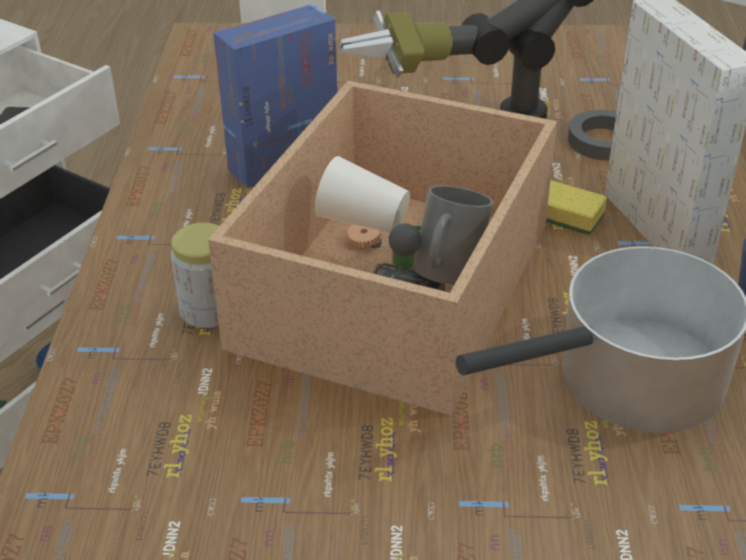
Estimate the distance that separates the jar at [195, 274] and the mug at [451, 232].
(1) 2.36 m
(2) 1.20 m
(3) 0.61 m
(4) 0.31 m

(4)

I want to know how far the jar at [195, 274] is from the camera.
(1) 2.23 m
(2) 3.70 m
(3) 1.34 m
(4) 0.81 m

(3)

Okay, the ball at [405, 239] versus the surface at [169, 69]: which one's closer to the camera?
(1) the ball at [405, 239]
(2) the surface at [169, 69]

(1)

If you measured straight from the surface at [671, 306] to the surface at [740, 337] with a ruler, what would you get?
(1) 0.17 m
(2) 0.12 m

(1)

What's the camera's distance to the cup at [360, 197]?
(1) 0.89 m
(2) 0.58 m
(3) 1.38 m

(3)

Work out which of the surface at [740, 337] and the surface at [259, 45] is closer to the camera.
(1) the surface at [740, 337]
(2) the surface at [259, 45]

(1)

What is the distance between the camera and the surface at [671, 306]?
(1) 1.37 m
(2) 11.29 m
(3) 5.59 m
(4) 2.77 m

(1)

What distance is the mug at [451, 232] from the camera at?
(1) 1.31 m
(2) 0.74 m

(1)

